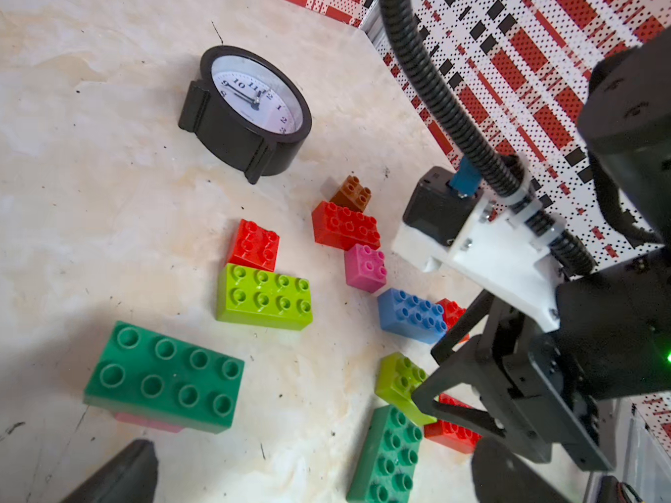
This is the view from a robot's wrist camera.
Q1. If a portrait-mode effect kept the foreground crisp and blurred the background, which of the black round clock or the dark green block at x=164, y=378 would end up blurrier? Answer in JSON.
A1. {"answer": "the black round clock"}

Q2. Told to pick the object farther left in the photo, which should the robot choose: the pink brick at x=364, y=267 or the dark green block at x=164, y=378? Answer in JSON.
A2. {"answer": "the dark green block"}

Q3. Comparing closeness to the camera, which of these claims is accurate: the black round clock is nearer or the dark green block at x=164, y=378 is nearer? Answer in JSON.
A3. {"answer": "the dark green block is nearer"}

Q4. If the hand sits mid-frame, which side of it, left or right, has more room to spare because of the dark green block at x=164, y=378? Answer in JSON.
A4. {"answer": "right"}

